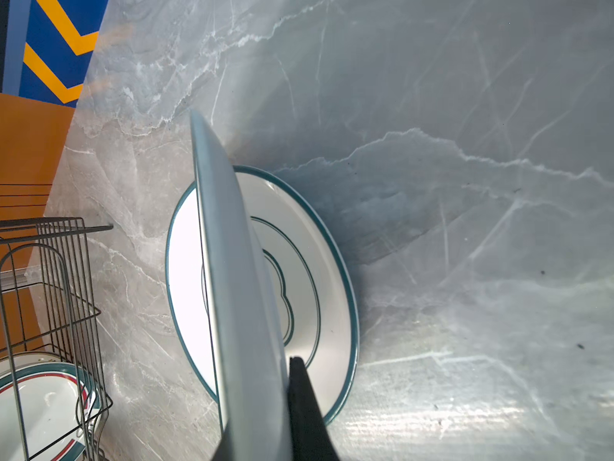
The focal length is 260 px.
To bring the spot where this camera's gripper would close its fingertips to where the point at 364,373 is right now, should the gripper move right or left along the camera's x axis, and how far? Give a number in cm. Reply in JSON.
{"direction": "right", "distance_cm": 4.4}

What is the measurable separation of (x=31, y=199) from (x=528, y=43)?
29.22 inches

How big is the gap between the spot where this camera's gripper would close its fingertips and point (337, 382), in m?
0.063

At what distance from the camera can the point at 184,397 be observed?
0.894 feet

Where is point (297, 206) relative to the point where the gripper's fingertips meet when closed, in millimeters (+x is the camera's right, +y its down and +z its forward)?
(5, -60, 47)

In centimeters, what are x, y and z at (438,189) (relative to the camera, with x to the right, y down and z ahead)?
(6.1, -1.8, 12.9)

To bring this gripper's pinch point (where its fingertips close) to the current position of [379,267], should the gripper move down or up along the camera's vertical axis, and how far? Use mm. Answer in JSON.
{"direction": "up", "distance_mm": 29}

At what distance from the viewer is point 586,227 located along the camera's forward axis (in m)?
0.107

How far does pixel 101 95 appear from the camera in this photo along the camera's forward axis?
290 mm

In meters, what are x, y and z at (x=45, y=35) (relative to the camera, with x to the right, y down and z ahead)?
(-0.316, -0.220, 0.275)

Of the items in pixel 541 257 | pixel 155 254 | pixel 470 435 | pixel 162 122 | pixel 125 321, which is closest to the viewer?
pixel 541 257

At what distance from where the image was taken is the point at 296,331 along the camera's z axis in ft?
0.545

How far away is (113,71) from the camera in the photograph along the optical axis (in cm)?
26.9

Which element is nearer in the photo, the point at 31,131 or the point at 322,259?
the point at 322,259

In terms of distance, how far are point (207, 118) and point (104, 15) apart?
8.59 inches

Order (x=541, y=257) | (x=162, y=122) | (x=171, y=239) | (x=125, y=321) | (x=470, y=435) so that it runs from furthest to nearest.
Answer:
1. (x=125, y=321)
2. (x=162, y=122)
3. (x=171, y=239)
4. (x=470, y=435)
5. (x=541, y=257)

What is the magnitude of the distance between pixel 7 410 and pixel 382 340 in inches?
21.28

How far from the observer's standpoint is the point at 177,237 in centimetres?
20.7

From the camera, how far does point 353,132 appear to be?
0.145 m

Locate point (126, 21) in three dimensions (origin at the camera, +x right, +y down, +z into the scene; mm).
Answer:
(-187, -203, 244)

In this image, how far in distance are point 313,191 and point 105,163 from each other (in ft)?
1.004

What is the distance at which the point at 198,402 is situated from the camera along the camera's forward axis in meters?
0.258

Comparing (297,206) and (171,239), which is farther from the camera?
(171,239)

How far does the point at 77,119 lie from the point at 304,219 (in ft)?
1.333

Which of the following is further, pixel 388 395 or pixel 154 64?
pixel 154 64

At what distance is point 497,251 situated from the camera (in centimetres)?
12.1

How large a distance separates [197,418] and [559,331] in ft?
0.983
